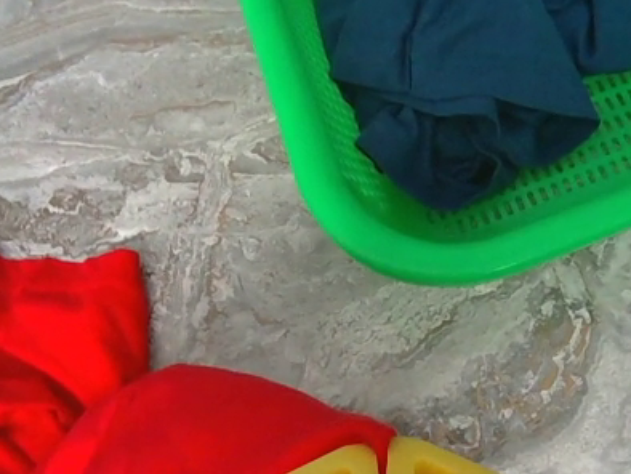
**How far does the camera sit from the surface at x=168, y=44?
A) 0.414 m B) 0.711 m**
A

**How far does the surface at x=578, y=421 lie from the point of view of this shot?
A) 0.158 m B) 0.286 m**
B

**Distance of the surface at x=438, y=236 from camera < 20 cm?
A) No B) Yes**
A

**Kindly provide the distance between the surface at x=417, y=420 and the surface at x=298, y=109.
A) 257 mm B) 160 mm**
B

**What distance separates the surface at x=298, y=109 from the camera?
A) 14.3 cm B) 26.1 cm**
B

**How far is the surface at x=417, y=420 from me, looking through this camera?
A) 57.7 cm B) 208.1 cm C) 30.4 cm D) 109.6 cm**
C

